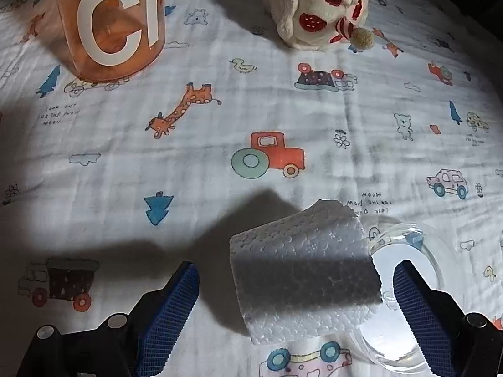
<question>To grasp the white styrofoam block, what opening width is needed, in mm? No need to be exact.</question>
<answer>60 mm</answer>
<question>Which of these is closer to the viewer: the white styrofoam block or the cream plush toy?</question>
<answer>the white styrofoam block</answer>
